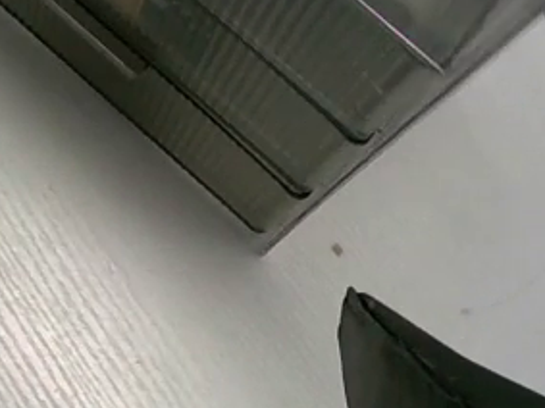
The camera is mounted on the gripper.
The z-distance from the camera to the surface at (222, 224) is 14.3 in.
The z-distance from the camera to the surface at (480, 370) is 4.2 in.
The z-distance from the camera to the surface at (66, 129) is 13.9 in.
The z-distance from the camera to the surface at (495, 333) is 15.5 in.
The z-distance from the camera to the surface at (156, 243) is 13.7 in.
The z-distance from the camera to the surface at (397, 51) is 9.4 in.
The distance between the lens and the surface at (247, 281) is 14.1 in.
